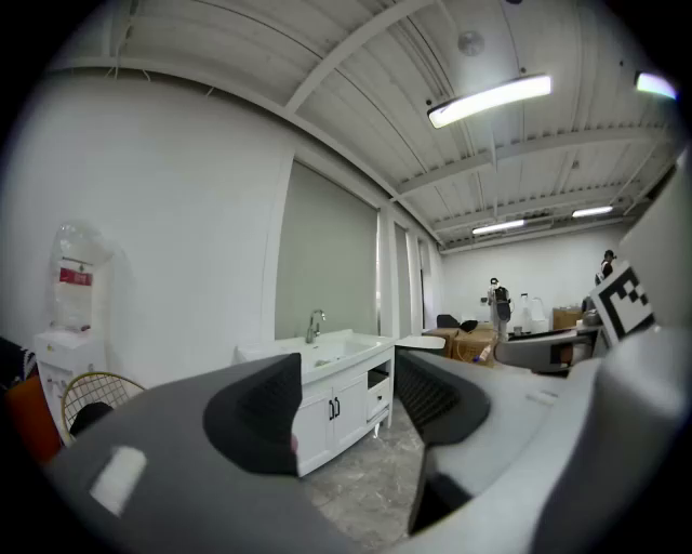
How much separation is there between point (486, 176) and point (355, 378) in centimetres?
316.8

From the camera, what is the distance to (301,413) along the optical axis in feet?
1.884

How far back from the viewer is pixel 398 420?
1.201 metres

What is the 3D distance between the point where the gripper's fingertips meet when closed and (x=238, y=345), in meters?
1.038

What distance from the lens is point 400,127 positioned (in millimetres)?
1347

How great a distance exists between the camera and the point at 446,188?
91.29 inches

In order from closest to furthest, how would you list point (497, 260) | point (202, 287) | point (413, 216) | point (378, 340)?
point (202, 287)
point (378, 340)
point (413, 216)
point (497, 260)

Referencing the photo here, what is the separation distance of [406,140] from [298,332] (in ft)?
7.578

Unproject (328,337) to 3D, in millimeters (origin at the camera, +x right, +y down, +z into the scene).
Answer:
(-175, 520, 1310)

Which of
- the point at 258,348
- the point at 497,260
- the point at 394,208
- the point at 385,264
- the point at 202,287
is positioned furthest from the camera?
the point at 497,260

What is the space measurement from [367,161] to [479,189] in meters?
2.080

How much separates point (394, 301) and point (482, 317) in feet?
11.503

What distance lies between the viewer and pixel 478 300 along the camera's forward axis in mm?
3829

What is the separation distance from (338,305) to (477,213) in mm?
3517

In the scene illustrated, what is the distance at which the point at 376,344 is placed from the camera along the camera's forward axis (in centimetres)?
112.3

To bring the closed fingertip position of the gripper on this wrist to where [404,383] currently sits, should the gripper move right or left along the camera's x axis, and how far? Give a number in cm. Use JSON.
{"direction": "right", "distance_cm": 2.4}

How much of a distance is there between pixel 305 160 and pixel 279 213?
82.6 centimetres

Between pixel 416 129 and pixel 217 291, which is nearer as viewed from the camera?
pixel 217 291

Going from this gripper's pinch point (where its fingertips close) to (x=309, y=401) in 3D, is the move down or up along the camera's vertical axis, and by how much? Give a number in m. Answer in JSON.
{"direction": "down", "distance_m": 0.522}

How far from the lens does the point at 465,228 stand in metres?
3.611

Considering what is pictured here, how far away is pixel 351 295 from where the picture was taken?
1824mm

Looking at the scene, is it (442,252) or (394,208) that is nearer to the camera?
(394,208)

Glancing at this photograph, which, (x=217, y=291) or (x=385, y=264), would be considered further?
(x=385, y=264)

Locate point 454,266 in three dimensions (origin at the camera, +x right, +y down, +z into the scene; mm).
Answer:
(3107, -252, 4303)

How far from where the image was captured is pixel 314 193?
1584 millimetres

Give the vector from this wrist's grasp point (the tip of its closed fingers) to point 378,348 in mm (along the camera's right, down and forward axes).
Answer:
(193, 442, 918)

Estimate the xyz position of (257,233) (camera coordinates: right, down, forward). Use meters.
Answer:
(-0.617, -0.286, 1.002)
